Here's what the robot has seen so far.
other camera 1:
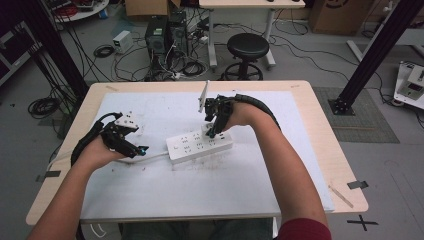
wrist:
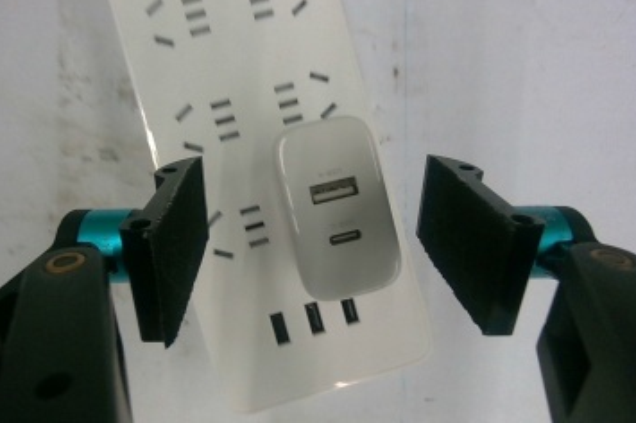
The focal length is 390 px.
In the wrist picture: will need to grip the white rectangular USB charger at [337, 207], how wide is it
Around 37 mm

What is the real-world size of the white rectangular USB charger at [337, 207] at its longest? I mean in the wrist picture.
Around 67 mm

